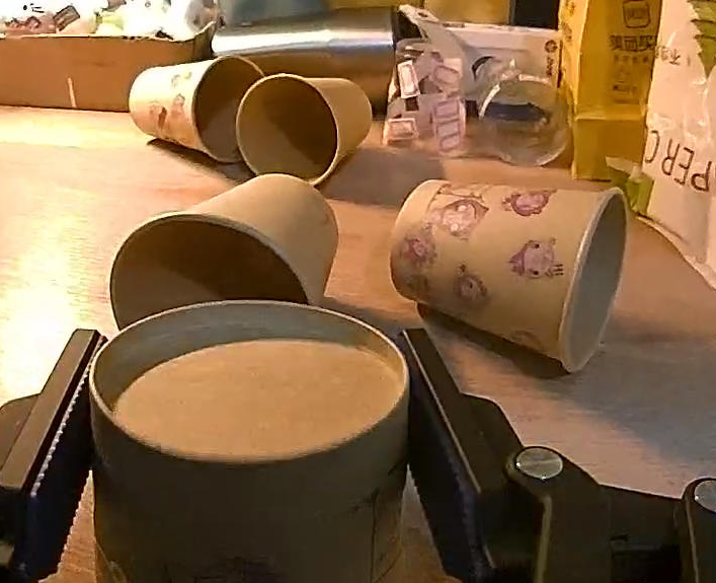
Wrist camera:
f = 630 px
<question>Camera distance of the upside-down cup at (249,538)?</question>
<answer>Approximately 0.085 m</answer>
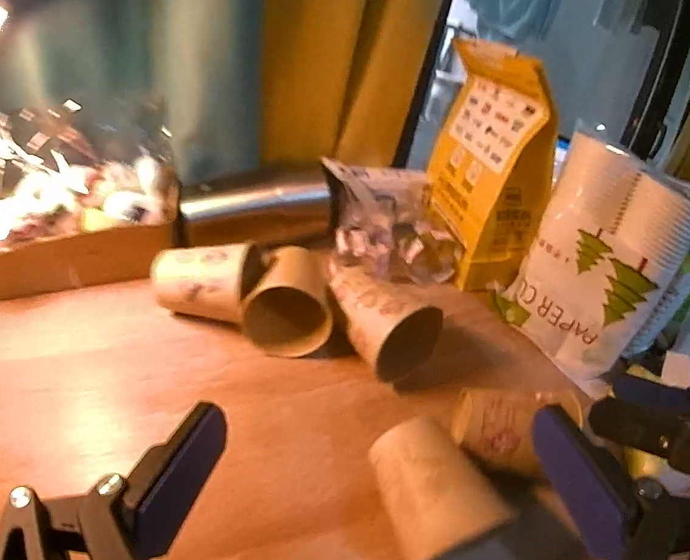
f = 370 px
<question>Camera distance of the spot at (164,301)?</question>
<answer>Approximately 0.293 m</answer>
